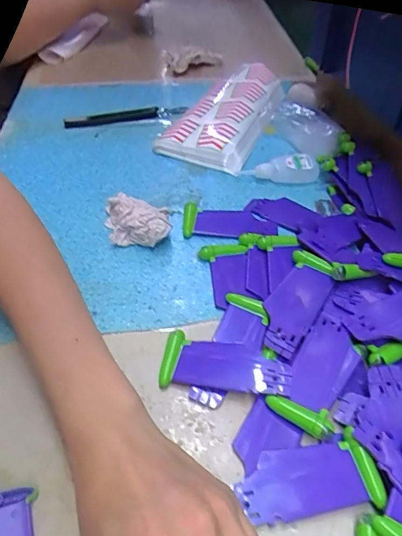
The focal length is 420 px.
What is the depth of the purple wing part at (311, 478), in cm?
24.1
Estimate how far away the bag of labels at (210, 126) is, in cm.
54.6
